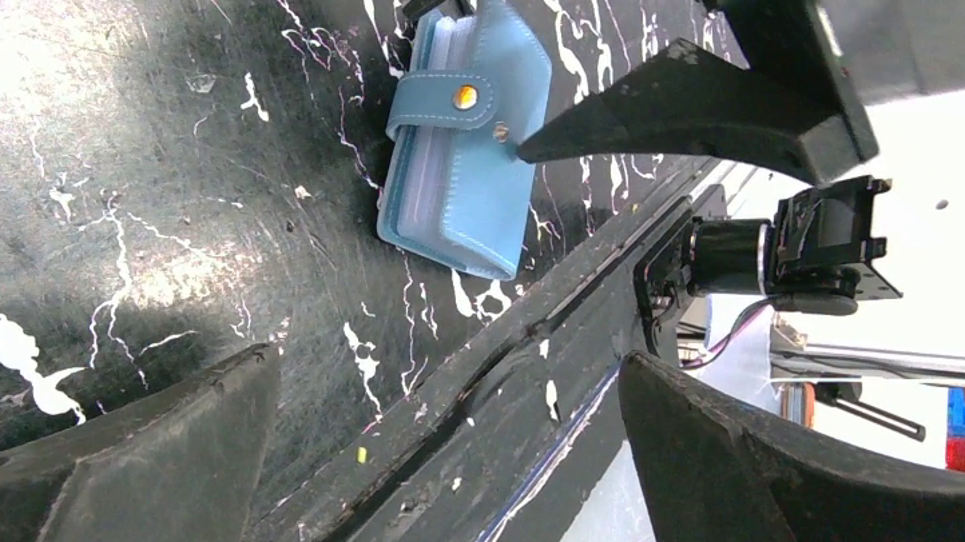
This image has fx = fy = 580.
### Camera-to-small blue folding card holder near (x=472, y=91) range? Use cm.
about 20.8 centimeters

